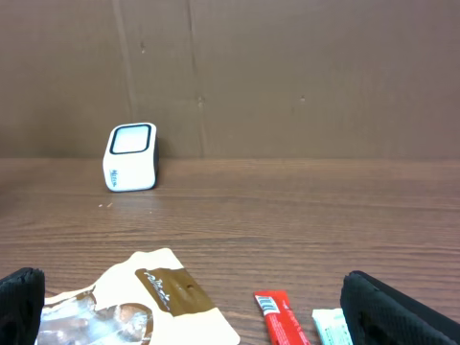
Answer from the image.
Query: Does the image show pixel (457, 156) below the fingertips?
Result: No.
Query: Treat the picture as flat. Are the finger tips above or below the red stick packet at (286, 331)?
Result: In the picture, the finger tips are above the red stick packet at (286, 331).
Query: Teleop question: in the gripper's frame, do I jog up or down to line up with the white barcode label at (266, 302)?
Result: It's down.
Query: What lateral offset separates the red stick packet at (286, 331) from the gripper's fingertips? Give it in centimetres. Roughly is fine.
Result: Just about 8 centimetres to the right.
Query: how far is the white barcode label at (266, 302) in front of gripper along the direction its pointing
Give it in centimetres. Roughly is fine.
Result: 15 centimetres from the fingertips.
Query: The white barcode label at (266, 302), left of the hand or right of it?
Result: Hmm, right.
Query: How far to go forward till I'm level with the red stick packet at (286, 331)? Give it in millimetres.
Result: Roughly 112 millimetres ahead of the tips.
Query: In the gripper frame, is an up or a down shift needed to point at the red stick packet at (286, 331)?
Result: The gripper should go down.
